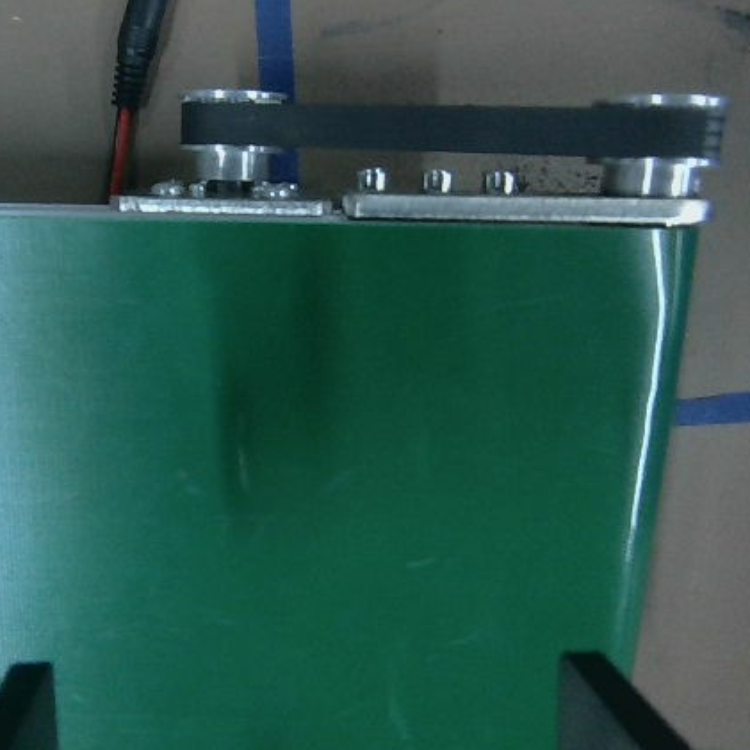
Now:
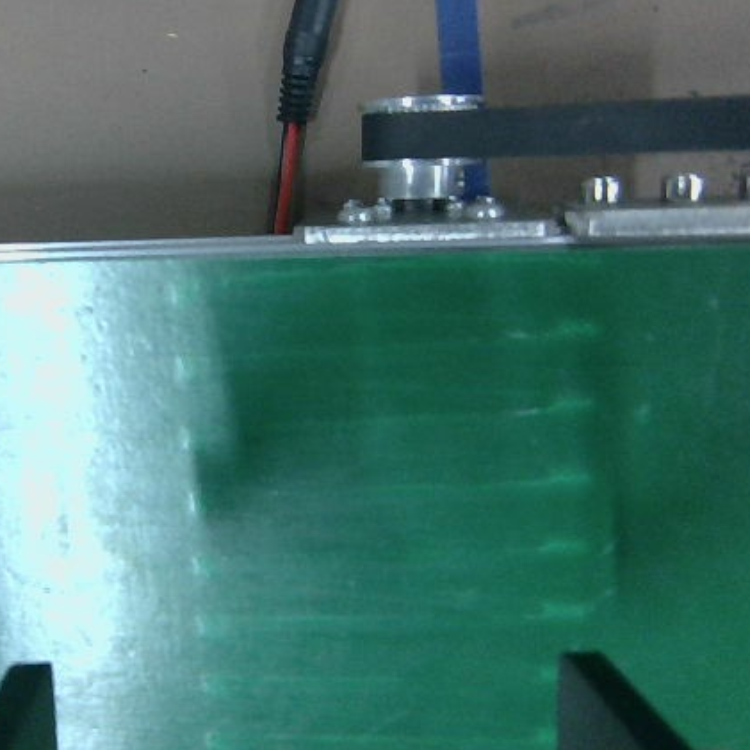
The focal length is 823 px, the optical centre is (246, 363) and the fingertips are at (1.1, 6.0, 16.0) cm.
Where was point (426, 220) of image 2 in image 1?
[229, 197]
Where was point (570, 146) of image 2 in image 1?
[356, 142]
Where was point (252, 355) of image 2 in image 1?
[71, 310]
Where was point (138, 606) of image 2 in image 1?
out of view
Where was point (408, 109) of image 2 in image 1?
[219, 100]
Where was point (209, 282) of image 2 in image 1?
[32, 241]
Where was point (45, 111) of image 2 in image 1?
out of view
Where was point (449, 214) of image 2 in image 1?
[254, 195]
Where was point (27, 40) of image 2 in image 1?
out of view
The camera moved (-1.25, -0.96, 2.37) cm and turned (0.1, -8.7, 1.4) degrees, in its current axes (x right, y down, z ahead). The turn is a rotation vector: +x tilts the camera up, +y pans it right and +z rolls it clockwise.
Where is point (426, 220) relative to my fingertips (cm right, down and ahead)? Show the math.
Same point in image 1: (229, 197)
Lens distortion: small
Without the rotation = (229, 197) rotated by (-0.1, 8.7, -1.4) degrees = (350, 196)
Shift in x = 350 - 426 = -76 px
Pixels from centre = 350 - 246 = 104 px
Depth = (focal length × move right - pixels from centre × move ahead) / shift = (823 × (-1.25) - 104 × 2.37) / (-76) = (-1028.75 - 246.48) / (-76) = -1275.23 / (-76) = 16.8 cm
Right of the camera = (x - centre x) × depth / focal length = (426 - 246) × 16.8 / 823 = 3.7 cm
Down from the camera = (y - centre y) × depth / focal length = (220 - 363) × 16.8 / 823 = -2.9 cm
From the fingertips = (right, down, depth) - fingertips = (3.7, -2.9, 16.8) - (1.1, 6.0, 16.0) = (2.6, -8.9, 0.8) cm
Between the fingers? no
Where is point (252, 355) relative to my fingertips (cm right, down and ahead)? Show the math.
Same point in image 1: (71, 310)
Lens distortion: small
Without the rotation = (71, 310) rotated by (-0.1, 8.7, -1.4) degrees = (197, 315)
Shift in x = 197 - 252 = -55 px
Pixels from centre = 197 - 246 = -49 px
Depth = (focal length × move right - pixels from centre × move ahead) / shift = (823 × (-1.25) - (-49) × 2.37) / (-55) = (-1028.75 - (-116.13)) / (-55) = -912.62 / (-55) = 16.6 cm
Right of the camera = (x - centre x) × depth / focal length = (252 - 246) × 16.6 / 823 = 0.1 cm
Down from the camera = (y - centre y) × depth / focal length = (355 - 363) × 16.6 / 823 = -0.2 cm
From the fingertips = (right, down, depth) - fingertips = (0.1, -0.2, 16.6) - (1.1, 6.0, 16.0) = (-1.0, -6.2, 0.6) cm
Between the fingers? no
